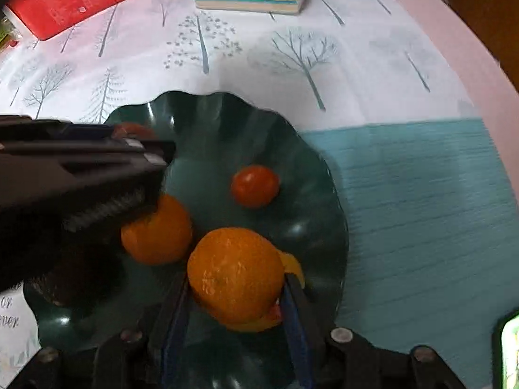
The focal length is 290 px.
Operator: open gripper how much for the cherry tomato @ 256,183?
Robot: approximately 1.2 in
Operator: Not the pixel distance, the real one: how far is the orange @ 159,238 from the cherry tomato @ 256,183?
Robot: approximately 2.6 in
